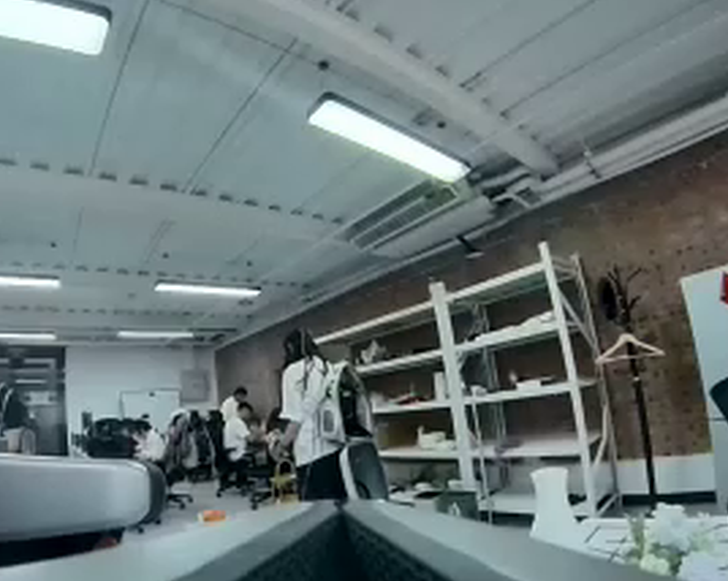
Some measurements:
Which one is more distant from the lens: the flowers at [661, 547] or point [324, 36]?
point [324, 36]
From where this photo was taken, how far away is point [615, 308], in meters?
2.59 meters
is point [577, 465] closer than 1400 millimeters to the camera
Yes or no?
no
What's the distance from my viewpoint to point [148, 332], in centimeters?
519 centimeters
